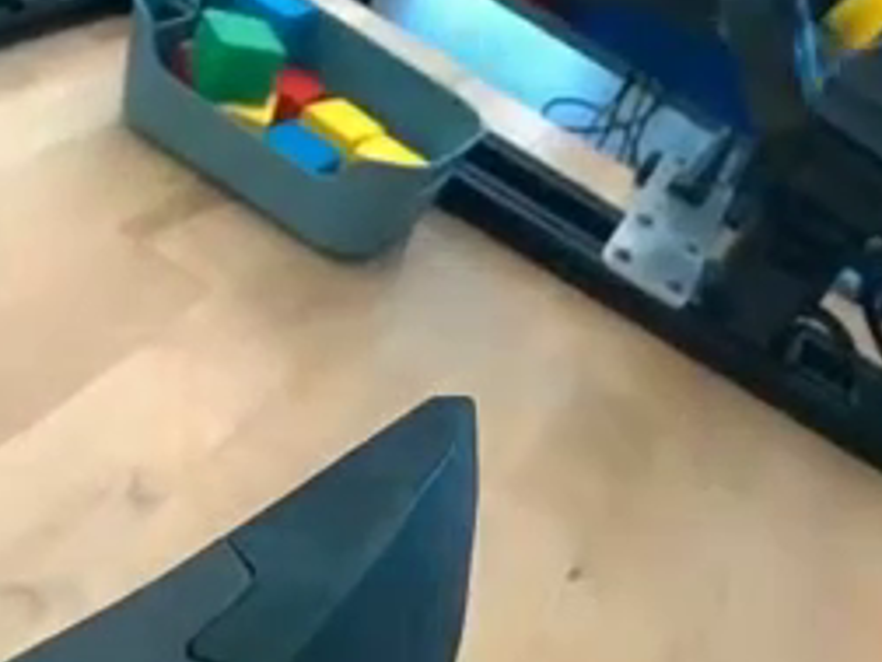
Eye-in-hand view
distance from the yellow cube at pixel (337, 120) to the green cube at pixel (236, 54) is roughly 56 millimetres
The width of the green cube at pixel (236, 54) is 40 millimetres.
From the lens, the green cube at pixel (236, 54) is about 488 millimetres away.
